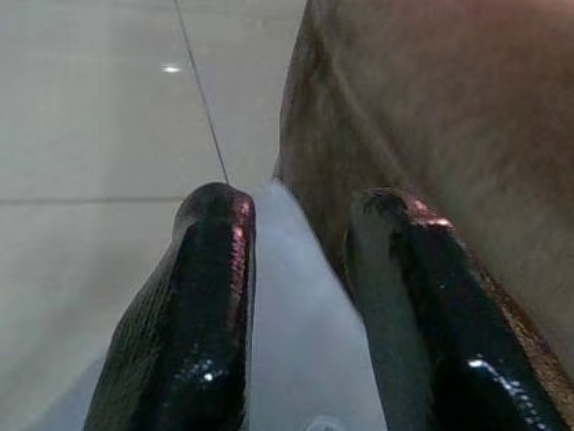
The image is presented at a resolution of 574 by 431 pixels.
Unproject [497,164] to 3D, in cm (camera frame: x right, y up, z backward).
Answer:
(9.4, 2.3, -25.4)

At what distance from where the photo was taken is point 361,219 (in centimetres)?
10.0

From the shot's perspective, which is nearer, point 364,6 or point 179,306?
point 179,306

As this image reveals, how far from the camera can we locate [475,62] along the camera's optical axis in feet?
0.967

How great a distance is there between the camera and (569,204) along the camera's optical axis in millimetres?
237

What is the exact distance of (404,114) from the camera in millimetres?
293

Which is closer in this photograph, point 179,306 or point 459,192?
point 179,306

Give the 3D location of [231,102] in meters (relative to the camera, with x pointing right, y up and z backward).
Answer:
(-0.094, 0.191, -0.934)

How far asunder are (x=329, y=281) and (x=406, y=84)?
0.114 m

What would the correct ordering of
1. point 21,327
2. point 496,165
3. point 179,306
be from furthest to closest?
point 21,327, point 496,165, point 179,306

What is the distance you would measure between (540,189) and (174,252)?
0.209 metres

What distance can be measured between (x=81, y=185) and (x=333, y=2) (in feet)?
1.556

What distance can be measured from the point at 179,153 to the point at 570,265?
0.658 metres

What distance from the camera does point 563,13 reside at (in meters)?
0.323

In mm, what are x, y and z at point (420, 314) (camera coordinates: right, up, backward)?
(16, -12, -69)

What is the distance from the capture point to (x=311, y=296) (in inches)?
11.96

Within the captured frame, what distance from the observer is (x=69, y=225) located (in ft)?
2.214

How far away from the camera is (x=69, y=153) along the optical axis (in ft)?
2.510

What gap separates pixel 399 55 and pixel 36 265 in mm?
484

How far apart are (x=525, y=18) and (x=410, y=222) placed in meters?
0.288

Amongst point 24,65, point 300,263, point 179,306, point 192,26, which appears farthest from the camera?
point 192,26

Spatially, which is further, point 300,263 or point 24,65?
point 24,65

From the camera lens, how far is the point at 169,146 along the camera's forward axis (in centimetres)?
82.1
